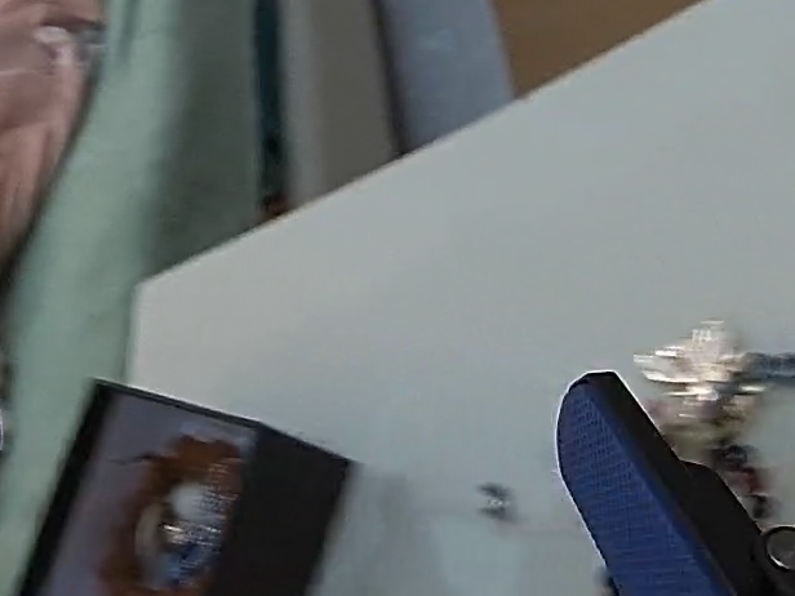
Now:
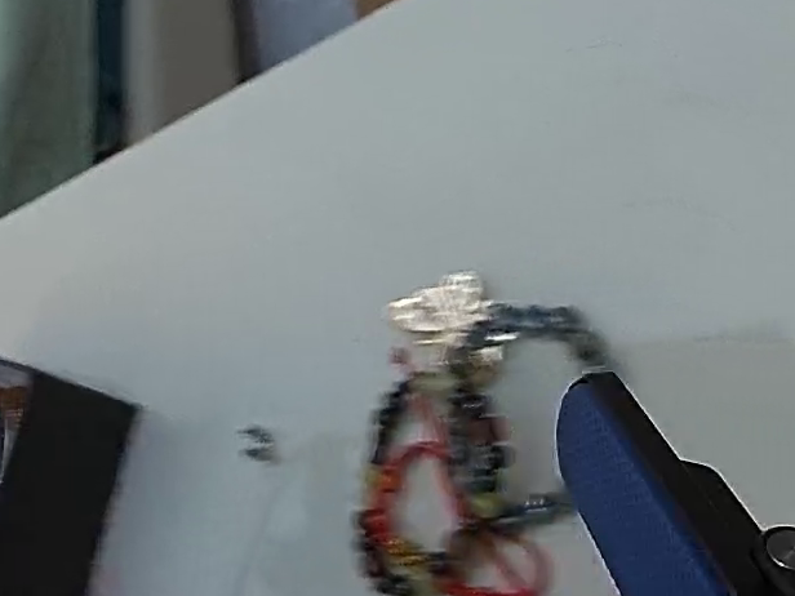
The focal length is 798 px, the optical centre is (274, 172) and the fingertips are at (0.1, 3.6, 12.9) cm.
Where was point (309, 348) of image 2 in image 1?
[550, 402]
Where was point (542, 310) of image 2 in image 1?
out of view
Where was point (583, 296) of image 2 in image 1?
out of view
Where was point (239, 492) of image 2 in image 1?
[472, 551]
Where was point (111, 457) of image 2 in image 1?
[322, 514]
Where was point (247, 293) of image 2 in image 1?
[478, 345]
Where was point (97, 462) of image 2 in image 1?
[308, 519]
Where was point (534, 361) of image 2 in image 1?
[791, 410]
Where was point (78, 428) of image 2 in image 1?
[292, 484]
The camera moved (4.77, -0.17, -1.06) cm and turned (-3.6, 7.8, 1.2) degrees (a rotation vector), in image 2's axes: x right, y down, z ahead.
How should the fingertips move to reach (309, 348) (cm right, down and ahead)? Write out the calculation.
In image 1: (550, 402)
Lens distortion: too large to triangulate
Estimated depth: about 28.2 cm
Right of the camera: about 1.3 cm
Down from the camera: about 6.4 cm
From the fingertips = (right, down, depth) - fingertips = (1.3, 6.4, 28.2) - (0.1, 3.6, 12.9) = (1.2, 2.8, 15.3) cm
Is that point where the fingertips would close? no
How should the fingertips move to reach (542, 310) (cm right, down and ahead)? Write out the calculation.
In image 1: out of view, so can't triangulate
Estimated depth: about 23.1 cm
Right of the camera: about 8.2 cm
Down from the camera: about 4.2 cm
From the fingertips = (right, down, depth) - fingertips = (8.2, 4.2, 23.1) - (0.1, 3.6, 12.9) = (8.1, 0.6, 10.2) cm
Is that point where the fingertips would close? no
